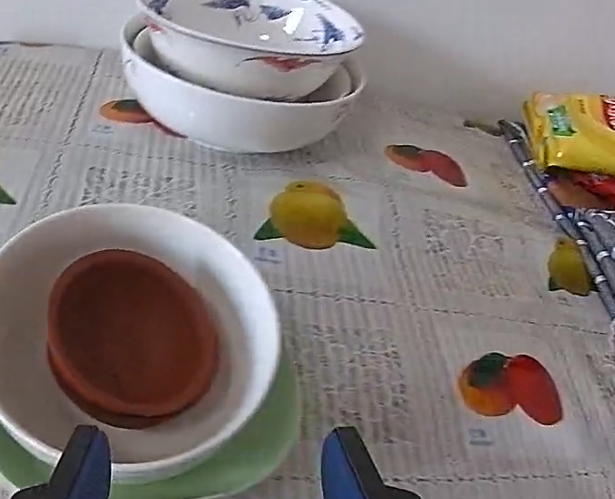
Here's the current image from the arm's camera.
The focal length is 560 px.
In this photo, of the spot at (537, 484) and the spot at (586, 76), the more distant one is the spot at (586, 76).
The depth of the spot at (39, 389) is 7.4 in.
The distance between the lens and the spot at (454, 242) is 16.8 in.
